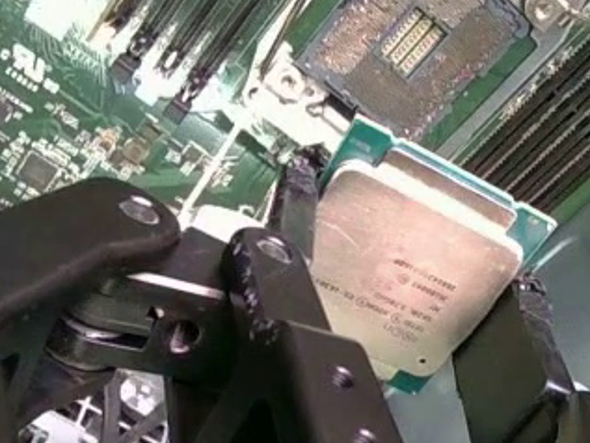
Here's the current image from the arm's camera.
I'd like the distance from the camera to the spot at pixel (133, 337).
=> Depth: 10.7 centimeters.
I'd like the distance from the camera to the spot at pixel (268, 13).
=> Depth: 24.4 centimeters.
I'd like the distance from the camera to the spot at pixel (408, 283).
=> Depth: 14.6 centimeters.
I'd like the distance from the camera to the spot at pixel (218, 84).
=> Depth: 25.8 centimeters.
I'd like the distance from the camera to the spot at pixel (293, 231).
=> Depth: 12.9 centimeters.
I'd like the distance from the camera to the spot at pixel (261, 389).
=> Depth: 8.8 centimeters.
